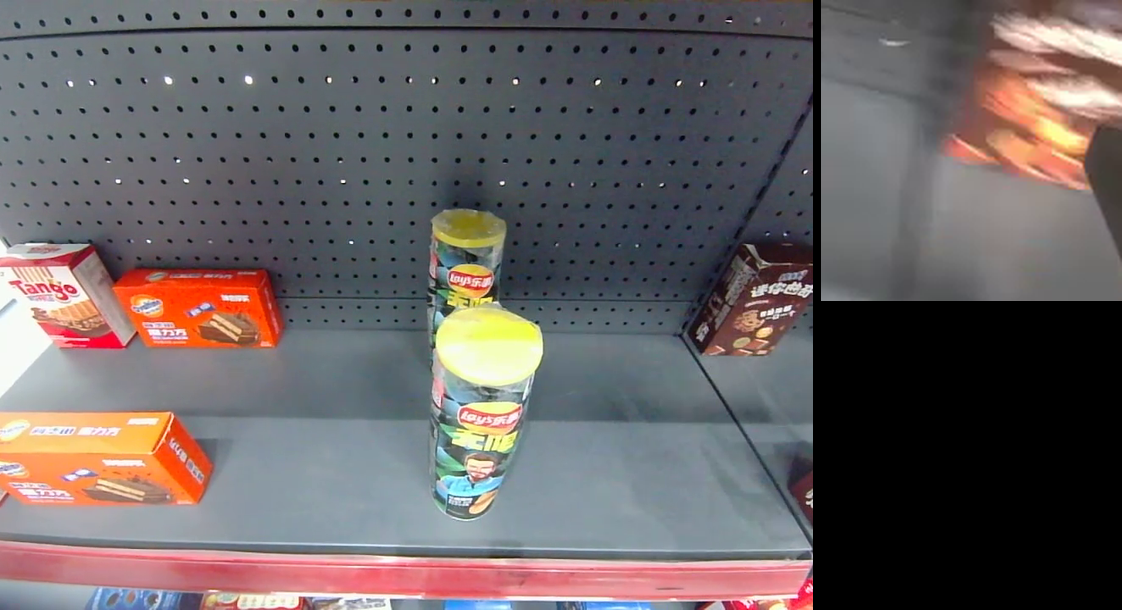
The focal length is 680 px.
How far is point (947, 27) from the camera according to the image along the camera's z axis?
44.6 centimetres

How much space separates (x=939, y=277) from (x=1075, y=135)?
123 millimetres

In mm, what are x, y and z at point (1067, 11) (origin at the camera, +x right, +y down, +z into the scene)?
(48, -74, 389)

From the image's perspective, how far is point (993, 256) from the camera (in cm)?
45.0

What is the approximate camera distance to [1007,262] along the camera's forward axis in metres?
0.450

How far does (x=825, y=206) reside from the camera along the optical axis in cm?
43.2

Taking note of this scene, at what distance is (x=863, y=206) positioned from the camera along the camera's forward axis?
0.441 metres

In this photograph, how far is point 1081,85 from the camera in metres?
0.425

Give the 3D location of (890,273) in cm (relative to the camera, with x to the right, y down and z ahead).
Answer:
(-5.0, 7.6, 41.8)

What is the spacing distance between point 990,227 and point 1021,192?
4.0cm

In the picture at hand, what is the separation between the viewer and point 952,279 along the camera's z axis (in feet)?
1.412

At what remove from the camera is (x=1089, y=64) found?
414mm

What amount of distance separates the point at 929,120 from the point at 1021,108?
88 mm

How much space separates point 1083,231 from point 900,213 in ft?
0.406

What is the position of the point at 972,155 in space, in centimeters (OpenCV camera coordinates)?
(-0.1, 0.3, 46.2)

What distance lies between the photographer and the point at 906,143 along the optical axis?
1.587 ft
